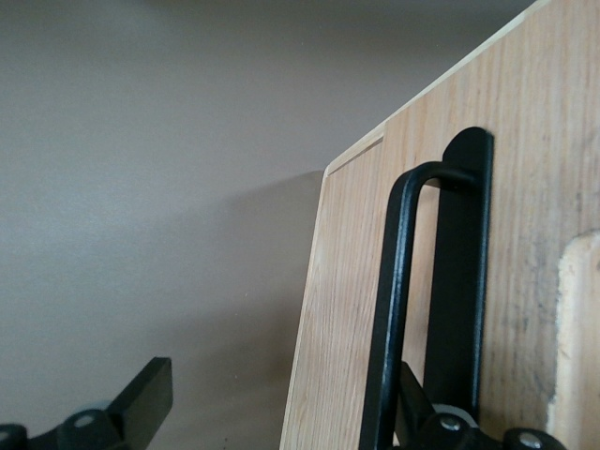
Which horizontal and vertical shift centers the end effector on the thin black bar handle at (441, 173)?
6.7 cm right and 7.7 cm up should do it.
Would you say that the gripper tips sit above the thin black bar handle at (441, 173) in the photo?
No.
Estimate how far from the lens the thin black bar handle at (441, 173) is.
Looks like 14.4 cm.
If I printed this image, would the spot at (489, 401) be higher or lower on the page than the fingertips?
The spot at (489, 401) is lower in the image.
